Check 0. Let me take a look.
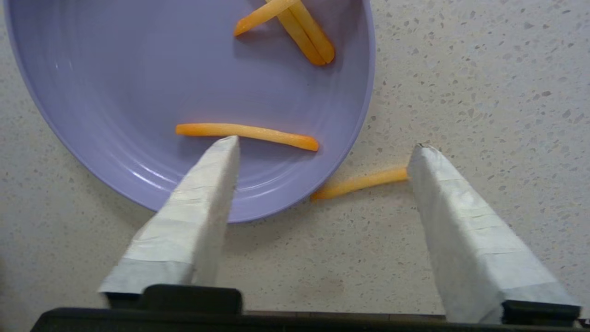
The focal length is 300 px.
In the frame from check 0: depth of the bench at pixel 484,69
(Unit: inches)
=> 6.7 in
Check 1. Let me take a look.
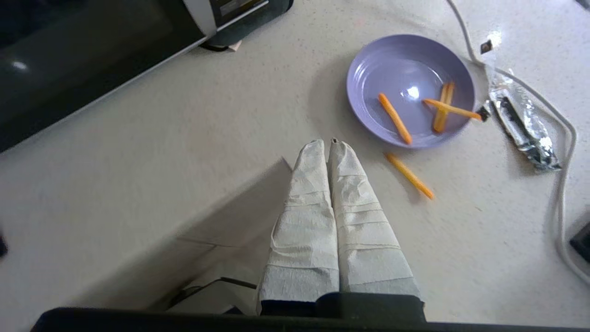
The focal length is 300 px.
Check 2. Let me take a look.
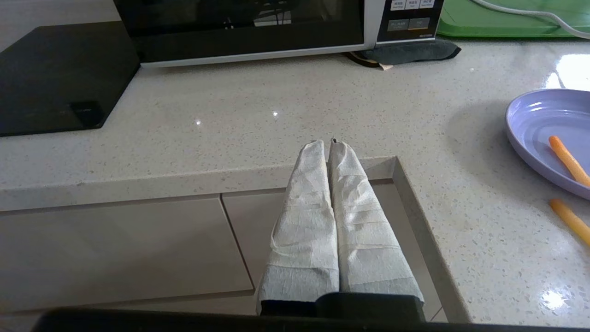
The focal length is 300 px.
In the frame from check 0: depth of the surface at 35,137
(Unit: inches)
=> 8.1 in
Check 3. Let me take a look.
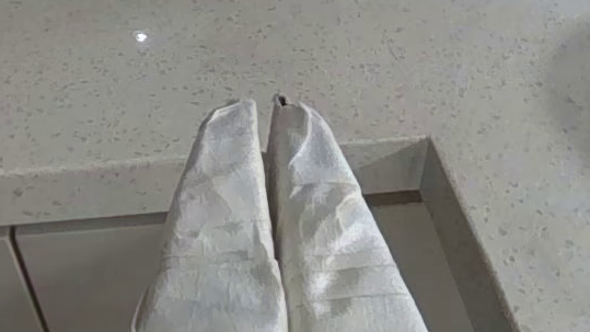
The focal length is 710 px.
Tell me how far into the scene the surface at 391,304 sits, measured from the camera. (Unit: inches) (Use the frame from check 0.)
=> 9.6 in
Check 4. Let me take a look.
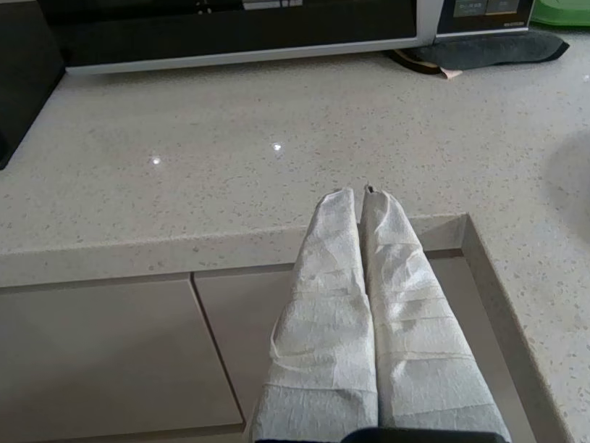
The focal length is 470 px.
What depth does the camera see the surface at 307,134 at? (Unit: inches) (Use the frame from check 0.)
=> 7.6 in
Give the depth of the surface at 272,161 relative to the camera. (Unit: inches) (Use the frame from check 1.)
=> 17.4 in
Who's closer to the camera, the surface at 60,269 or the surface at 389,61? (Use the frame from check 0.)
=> the surface at 389,61
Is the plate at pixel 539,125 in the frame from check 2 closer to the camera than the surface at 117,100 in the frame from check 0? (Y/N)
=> N
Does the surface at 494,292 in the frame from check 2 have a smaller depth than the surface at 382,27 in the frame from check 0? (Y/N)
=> N
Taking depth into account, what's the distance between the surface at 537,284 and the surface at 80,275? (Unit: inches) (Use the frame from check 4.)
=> 11.8 in
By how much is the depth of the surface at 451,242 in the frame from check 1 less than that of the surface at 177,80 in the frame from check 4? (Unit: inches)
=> 3.4 in
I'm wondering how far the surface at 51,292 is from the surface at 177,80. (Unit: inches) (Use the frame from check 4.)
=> 10.2 in
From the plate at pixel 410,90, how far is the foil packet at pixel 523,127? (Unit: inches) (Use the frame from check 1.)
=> 7.0 in
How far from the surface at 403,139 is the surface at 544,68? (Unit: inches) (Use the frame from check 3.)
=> 3.7 in
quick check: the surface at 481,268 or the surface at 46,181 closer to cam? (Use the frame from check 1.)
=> the surface at 481,268
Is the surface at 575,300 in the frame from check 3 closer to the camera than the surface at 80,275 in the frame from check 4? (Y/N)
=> Y
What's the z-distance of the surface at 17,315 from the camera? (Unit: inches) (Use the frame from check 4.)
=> 13.7 in
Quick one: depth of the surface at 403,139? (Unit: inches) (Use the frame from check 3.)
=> 13.2 in
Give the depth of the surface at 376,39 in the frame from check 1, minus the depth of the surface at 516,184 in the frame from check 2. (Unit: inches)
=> 8.5 in
